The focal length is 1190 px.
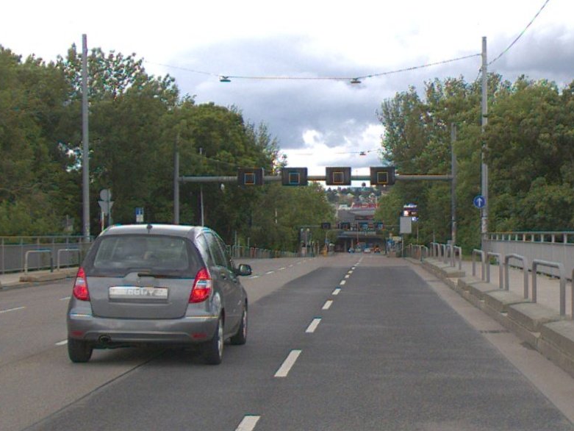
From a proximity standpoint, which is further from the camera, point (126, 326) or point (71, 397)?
point (126, 326)

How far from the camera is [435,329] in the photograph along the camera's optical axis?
1925 cm

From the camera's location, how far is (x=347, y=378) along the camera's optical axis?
1262 centimetres

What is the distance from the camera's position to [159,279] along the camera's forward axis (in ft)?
42.6

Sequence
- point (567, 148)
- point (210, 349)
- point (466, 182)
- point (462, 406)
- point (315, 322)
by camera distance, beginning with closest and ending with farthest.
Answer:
point (462, 406), point (210, 349), point (315, 322), point (567, 148), point (466, 182)

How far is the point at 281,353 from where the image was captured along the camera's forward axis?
50.3 feet

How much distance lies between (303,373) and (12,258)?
33.8 meters

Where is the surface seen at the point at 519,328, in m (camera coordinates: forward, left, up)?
(18.01, -3.59, -1.65)

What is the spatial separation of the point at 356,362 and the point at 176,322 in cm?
262

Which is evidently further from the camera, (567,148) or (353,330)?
(567,148)

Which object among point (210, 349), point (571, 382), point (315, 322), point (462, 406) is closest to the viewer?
point (462, 406)

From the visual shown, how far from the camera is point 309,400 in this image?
10.9 metres

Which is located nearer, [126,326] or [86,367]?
[126,326]

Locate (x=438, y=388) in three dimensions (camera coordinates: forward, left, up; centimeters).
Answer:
(1192, -153, -167)

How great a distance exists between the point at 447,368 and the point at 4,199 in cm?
4766

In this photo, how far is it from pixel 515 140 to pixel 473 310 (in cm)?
3133

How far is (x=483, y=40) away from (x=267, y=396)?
5167 cm

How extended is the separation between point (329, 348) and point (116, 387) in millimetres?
4478

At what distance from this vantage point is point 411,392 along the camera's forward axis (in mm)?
11610

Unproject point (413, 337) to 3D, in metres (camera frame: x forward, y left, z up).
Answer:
(17.77, -1.90, -1.74)

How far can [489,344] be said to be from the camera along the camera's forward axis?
16.4m

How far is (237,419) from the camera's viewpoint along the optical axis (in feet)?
32.0

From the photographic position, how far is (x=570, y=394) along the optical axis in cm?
1118
